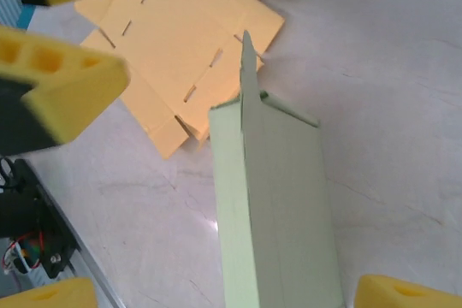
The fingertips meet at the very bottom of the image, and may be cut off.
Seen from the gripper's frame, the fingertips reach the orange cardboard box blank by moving 50 millimeters to the left, 51 millimeters up and 332 millimeters forward.
